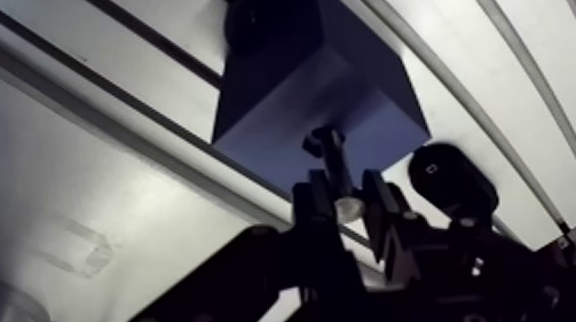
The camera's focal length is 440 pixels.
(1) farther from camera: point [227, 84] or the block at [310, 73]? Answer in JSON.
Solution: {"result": "point [227, 84]"}
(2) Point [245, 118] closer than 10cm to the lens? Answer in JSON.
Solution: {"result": false}
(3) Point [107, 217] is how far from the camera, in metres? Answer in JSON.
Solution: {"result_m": 0.338}
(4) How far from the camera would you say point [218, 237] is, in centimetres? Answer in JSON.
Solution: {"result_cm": 35.7}
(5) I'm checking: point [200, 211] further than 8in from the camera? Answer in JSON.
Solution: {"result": true}
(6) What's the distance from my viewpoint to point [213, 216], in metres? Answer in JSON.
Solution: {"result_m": 0.336}
